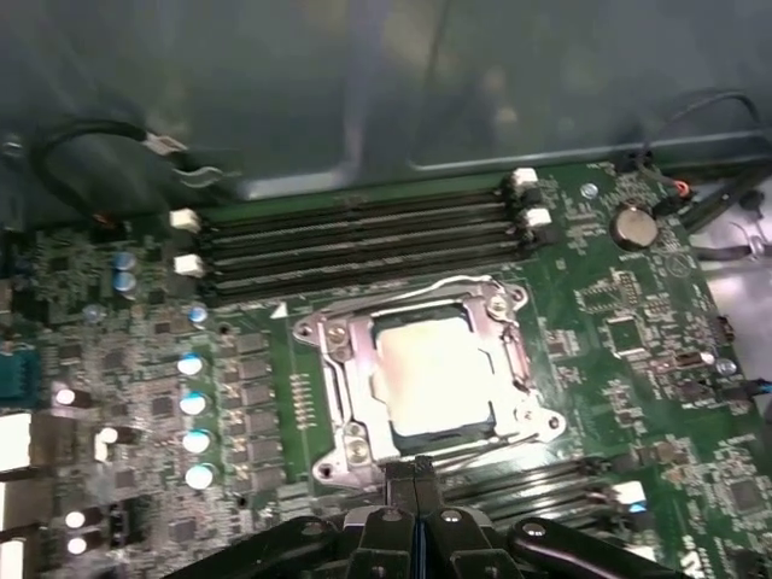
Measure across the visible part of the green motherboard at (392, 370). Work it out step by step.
Physical span: about 29.5 cm
Opposite edges: (41, 370), (741, 370)
Span in pixels = 741 - 41 = 700 px
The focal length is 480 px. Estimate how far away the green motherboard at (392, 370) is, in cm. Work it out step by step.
Distance = focal length * physical span / span in pixels = 480 * 29.5 / 700 = 20.2 cm
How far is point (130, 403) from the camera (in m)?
0.18
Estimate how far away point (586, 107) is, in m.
0.20
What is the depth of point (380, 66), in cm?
15.7
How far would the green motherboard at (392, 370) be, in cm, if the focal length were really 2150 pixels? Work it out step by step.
Distance = focal length * physical span / span in pixels = 2150 * 29.5 / 700 = 90.6 cm
